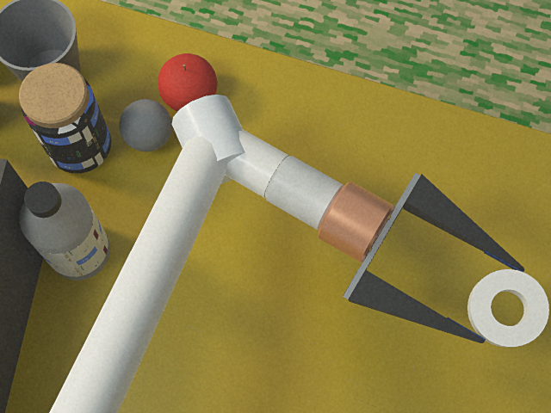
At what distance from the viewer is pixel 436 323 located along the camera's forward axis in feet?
2.48

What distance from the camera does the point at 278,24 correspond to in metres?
2.00

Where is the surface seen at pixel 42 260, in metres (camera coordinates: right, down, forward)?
(-0.246, 0.057, 0.910)

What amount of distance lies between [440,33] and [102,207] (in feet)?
4.17

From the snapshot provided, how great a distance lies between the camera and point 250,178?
789 mm

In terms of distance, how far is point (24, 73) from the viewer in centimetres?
89.6

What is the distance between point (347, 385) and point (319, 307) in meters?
0.08

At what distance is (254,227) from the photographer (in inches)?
36.38

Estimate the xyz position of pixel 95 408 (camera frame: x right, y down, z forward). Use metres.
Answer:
(-0.129, 0.144, 0.615)

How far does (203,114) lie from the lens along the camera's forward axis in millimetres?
792

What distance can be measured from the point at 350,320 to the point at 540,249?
8.59 inches

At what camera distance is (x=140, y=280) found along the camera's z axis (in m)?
0.68

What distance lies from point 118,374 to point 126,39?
1.600 feet

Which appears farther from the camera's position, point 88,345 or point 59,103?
point 59,103

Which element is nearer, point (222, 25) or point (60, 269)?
point (60, 269)

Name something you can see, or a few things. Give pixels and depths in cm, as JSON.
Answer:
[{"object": "ball", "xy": [145, 125], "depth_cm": 90.5}, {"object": "jar", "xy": [65, 117], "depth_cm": 82.4}]

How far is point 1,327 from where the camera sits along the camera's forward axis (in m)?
0.81
